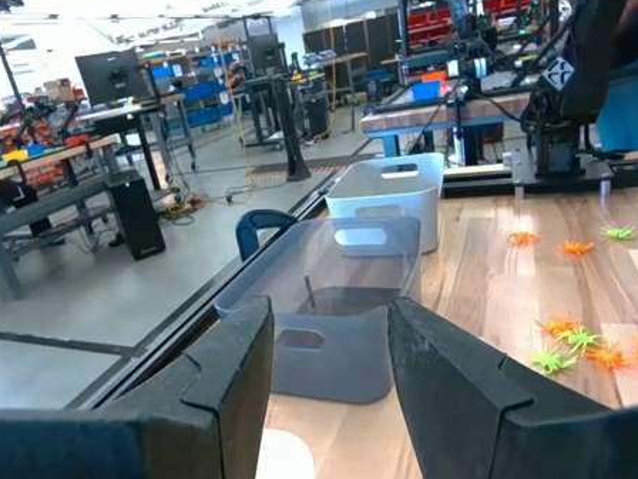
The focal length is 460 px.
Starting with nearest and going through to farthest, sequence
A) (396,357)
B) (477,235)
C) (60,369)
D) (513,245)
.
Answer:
(396,357) < (513,245) < (477,235) < (60,369)

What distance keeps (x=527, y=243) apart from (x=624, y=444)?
55.2cm

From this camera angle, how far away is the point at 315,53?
510.0 centimetres

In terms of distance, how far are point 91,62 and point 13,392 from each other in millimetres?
2511

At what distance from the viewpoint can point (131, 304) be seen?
265.4 centimetres

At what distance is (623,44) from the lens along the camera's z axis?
1.964 ft

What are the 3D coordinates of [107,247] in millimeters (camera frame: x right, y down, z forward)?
(-1765, 65, 3744)

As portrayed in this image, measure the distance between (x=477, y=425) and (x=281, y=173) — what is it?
4.896m

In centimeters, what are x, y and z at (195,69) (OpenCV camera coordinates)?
(-136.0, -187.4, 500.0)

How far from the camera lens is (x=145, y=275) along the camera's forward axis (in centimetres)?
302.3

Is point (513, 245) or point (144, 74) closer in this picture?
point (513, 245)

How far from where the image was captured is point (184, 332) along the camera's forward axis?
0.459 meters

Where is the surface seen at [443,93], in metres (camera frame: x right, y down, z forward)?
(0.518, -0.611, 1.959)

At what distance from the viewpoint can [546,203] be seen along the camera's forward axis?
65.1cm

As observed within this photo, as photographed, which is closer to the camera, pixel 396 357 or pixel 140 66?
pixel 396 357

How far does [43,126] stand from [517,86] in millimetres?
3227

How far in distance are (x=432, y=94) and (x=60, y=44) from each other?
395.8cm

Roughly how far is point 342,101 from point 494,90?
13.083ft

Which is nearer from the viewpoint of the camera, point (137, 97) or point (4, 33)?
point (137, 97)

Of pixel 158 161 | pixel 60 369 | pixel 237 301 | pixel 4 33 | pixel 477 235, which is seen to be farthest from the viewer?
pixel 158 161

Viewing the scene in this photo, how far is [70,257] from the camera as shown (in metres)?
3.666

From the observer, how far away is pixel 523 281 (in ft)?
1.556

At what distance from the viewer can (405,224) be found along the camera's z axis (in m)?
0.551
